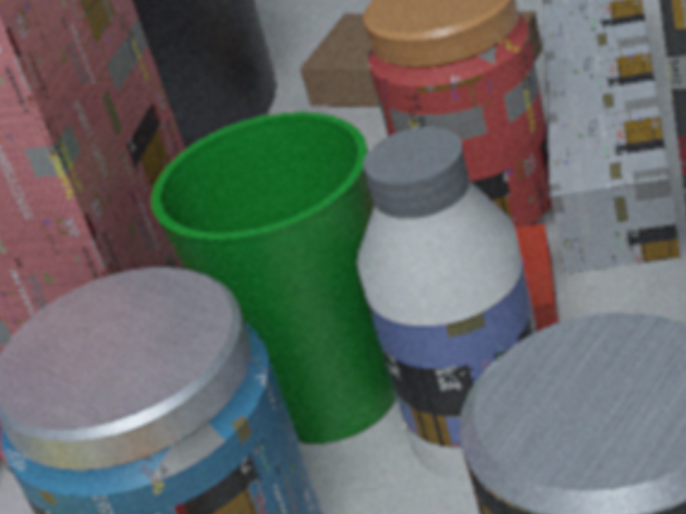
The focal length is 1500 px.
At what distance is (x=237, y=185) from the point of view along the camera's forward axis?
0.524 m

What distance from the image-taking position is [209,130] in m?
0.691

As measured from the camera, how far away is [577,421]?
12.73 inches

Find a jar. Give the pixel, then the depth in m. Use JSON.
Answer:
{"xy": [464, 77], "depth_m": 0.546}

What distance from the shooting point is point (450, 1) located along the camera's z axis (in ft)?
1.821

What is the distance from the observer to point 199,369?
1.365 ft

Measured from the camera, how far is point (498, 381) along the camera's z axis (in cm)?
34.1

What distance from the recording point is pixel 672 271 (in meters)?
0.554

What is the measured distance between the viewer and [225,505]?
1.404 ft
